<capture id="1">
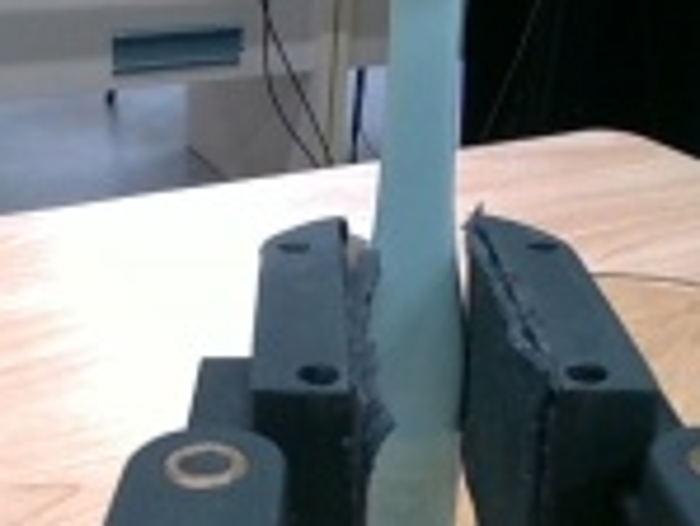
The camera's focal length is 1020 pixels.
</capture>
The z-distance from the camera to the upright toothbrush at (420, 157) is 9.7 cm.
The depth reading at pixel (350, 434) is 7.9 cm.
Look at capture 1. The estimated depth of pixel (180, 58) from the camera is 164.2 cm.
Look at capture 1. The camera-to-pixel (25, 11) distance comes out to 148.8 cm.
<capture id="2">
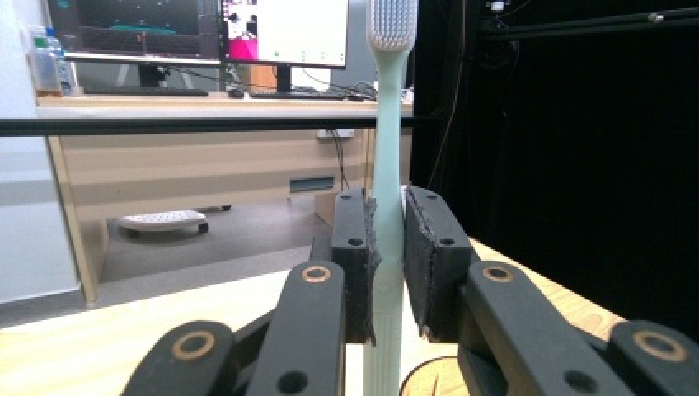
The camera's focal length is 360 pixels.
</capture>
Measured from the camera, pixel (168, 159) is 139.3 cm away.
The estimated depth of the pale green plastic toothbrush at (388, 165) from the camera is 9.8 cm.
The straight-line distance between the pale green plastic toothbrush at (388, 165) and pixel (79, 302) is 170.5 cm.
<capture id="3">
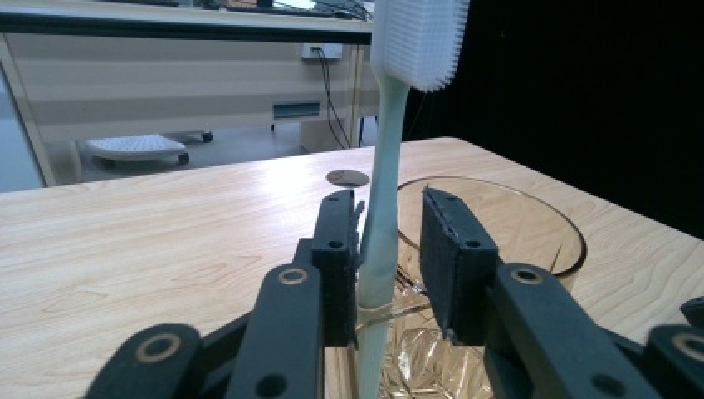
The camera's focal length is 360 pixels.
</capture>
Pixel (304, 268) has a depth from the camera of 7.3 cm.
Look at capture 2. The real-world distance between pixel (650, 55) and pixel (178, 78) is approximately 188.9 cm.
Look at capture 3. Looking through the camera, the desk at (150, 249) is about 27.3 cm away.
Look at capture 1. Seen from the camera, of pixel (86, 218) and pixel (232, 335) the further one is pixel (86, 218).
